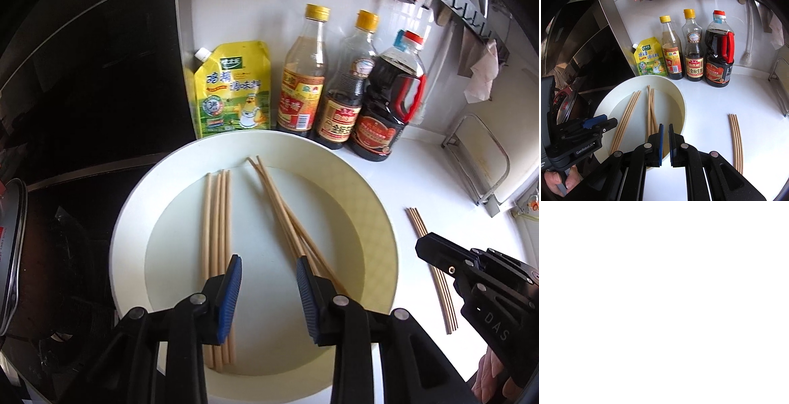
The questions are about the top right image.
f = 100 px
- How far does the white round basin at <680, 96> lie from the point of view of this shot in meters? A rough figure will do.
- roughly 0.22 m
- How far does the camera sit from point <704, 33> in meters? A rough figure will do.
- roughly 0.22 m
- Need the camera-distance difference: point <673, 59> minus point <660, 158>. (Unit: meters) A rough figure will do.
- roughly 0.22 m
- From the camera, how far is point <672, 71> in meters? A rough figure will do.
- roughly 0.34 m
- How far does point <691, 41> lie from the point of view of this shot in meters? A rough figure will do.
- roughly 0.22 m
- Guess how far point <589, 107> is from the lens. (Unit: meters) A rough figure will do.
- roughly 0.32 m
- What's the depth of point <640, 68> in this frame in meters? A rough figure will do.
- roughly 0.39 m
